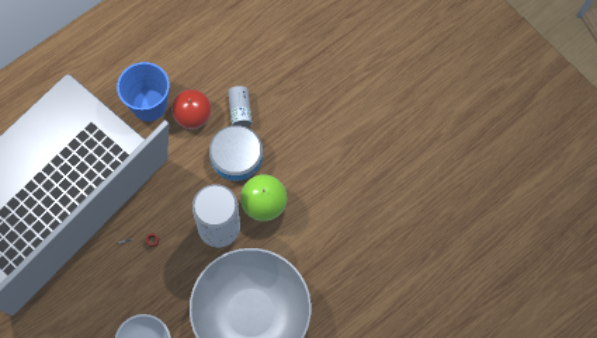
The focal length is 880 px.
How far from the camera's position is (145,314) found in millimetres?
1318

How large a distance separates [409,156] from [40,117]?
60.4 cm

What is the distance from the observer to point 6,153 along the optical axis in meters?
1.403

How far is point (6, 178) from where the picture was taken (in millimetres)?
1389

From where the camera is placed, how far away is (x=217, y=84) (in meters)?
1.468

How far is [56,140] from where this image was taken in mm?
1413

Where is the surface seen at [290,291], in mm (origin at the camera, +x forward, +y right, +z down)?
(1341, -13, 185)

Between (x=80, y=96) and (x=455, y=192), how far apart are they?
629 millimetres

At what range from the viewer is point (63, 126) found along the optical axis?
1.421 meters

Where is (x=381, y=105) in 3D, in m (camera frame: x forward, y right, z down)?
(1.465, 0.137, -0.105)

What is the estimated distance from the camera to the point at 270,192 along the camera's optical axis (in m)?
1.340

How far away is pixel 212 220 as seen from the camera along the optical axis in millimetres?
1264

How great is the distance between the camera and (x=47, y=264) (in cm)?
124.6

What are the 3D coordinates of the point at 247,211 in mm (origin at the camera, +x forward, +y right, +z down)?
(1353, -78, 64)
